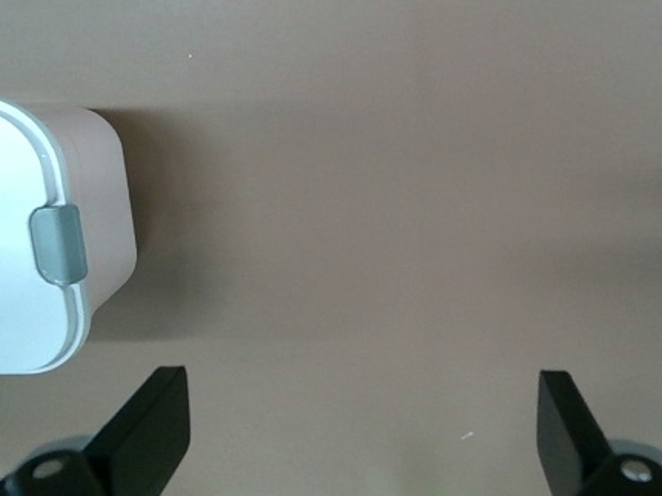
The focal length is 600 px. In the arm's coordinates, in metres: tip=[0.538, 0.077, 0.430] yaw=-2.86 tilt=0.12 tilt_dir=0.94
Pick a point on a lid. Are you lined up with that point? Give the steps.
Lid: pixel (0, 267)
Where the gripper would land: (434, 149)
Error right in the picture ≈ -0.340 m
Error up in the picture ≈ -0.073 m
Picture right, in the arm's axes = (cos(yaw), sin(yaw)) = (cos(-2.86), sin(-2.86)) = (-0.961, -0.278)
Picture up, in the arm's axes = (-sin(yaw), cos(yaw)) = (0.278, -0.961)
Move = error right · picture right + error up · picture up = -0.340 · (-0.961, -0.278) + (-0.073) · (0.278, -0.961) = (0.306, 0.165) m
Target = tip + move = (0.538, 0.077) + (0.306, 0.165) = (0.844, 0.242) m
Distance to move = √(0.306² + 0.165²) = 0.348 m
Lined up (within 0.02 m)? 0.348 ≥ 0.02, so no
